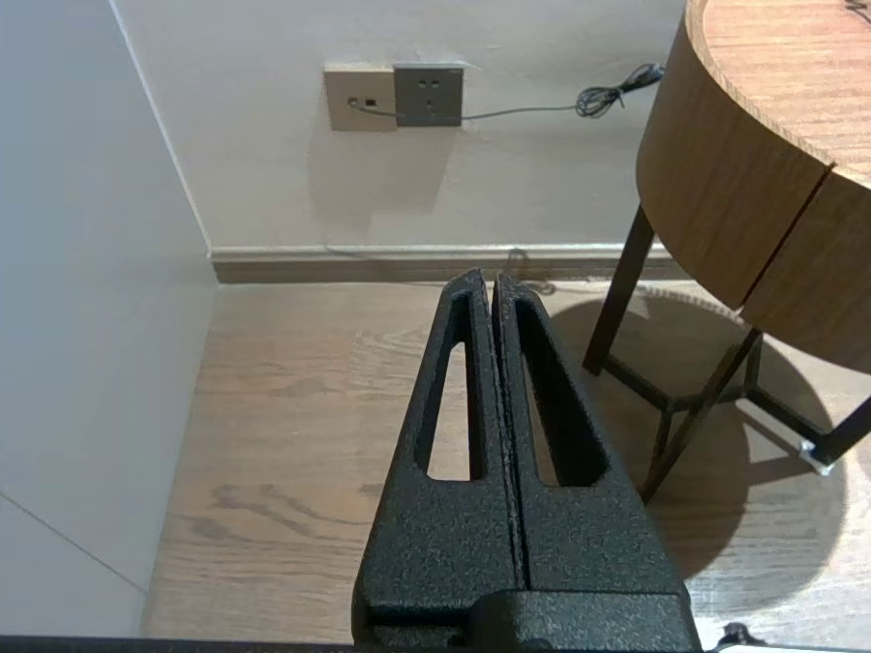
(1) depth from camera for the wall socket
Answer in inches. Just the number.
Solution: 31.9
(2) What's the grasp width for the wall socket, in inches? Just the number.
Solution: 3.4
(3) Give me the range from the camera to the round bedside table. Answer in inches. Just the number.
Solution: 17.7
